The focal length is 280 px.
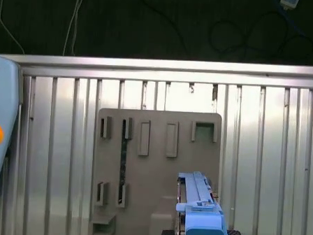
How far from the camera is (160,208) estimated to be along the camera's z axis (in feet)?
1.203

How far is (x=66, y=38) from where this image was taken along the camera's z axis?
1425 millimetres

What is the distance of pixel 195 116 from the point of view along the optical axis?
44.8 centimetres

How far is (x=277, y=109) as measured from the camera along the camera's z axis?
441 mm

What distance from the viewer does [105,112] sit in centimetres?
47.4

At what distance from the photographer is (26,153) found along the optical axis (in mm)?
501

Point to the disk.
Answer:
[198,205]

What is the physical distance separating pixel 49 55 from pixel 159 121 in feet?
3.786

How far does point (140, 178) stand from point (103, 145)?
0.273 feet

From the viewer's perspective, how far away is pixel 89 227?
43.0 centimetres

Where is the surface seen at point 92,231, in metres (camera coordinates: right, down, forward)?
(-0.099, 0.178, 0.429)

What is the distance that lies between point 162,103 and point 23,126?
0.817ft

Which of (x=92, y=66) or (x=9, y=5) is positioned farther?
(x=9, y=5)

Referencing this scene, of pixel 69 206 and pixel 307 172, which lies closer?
pixel 307 172

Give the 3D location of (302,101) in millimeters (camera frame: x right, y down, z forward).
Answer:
(238, -26, 435)

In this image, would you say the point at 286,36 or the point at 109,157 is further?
the point at 286,36

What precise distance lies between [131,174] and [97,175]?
6.0 cm

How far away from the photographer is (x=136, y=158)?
1.499 ft
